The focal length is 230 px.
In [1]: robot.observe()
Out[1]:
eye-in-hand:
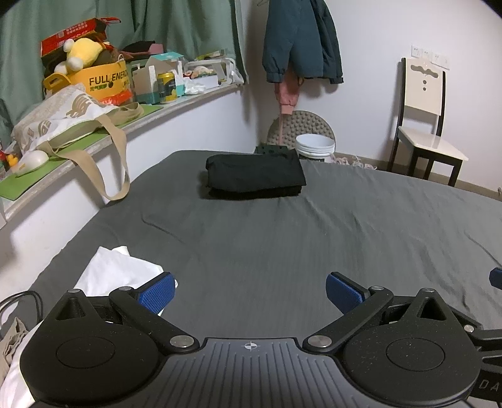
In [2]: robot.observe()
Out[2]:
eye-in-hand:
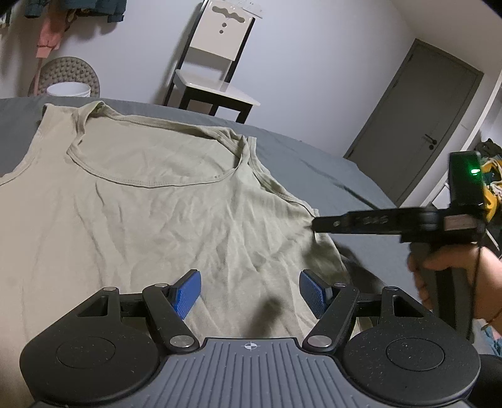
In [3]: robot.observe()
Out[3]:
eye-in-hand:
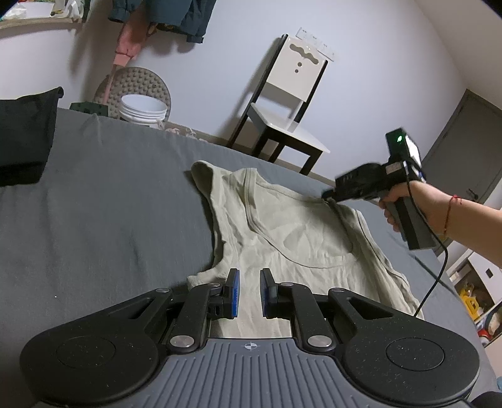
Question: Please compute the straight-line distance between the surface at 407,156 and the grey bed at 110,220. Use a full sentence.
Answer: The grey bed at 110,220 lies at a distance from the surface at 407,156 of about 0.329 m.

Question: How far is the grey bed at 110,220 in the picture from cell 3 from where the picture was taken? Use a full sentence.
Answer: The grey bed at 110,220 in the picture from cell 3 lies at roughly 0.175 m from the camera.

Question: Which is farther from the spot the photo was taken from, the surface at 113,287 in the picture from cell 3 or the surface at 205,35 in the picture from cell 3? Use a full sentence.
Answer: Looking at the surface at 113,287 in the picture from cell 3 and the surface at 205,35 in the picture from cell 3, the one further back is the surface at 205,35 in the picture from cell 3.

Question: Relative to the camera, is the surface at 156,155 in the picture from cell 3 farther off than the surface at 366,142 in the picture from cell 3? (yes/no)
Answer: No

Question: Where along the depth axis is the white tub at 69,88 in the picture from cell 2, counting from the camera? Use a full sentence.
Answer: Relative to the camera, the white tub at 69,88 in the picture from cell 2 sits at a depth of 0.763 m.

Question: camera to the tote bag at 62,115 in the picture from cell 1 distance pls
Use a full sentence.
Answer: Judging by eye, the tote bag at 62,115 in the picture from cell 1 is 0.474 m from the camera.

